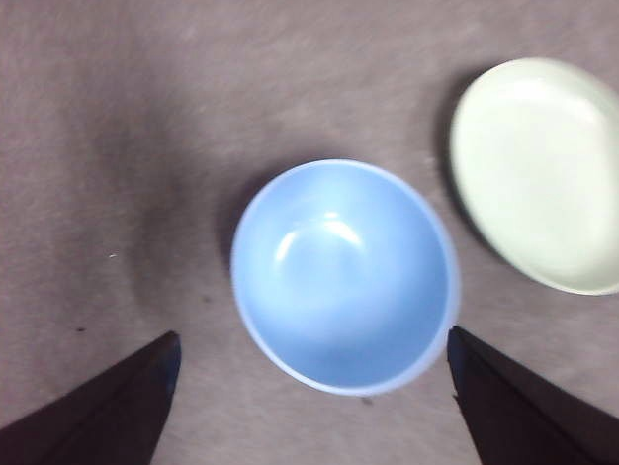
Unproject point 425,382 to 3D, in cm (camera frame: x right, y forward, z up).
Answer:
(8.1, 31.4, -10.5)

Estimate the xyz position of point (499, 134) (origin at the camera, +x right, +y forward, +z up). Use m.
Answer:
(0.161, 0.379, 0.083)

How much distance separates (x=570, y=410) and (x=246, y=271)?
0.671 feet

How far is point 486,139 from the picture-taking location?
0.37 meters

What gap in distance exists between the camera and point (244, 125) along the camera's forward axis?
328mm

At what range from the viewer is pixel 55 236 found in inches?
10.98

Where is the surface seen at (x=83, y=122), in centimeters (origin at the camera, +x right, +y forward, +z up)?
(-14.9, 30.0, 7.3)

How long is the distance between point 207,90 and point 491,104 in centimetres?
23.2

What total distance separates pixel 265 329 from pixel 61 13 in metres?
0.26

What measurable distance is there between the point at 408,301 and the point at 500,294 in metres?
0.09

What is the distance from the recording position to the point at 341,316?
0.30m

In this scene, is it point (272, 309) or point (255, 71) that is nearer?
point (272, 309)

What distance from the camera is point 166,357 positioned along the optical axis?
11.2 cm

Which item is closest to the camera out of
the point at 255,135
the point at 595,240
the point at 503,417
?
the point at 503,417

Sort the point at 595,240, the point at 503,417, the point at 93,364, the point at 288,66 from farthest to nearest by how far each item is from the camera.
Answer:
the point at 595,240 → the point at 288,66 → the point at 93,364 → the point at 503,417

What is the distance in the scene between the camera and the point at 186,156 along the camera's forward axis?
0.31 m

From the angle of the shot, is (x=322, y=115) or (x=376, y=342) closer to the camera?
(x=376, y=342)

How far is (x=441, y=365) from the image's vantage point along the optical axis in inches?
12.60

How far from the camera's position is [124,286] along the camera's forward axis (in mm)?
281

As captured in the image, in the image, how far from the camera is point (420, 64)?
381 mm

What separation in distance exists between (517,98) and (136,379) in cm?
39.0

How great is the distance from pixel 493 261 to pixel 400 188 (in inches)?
4.63

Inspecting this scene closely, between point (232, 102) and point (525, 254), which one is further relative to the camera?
point (525, 254)
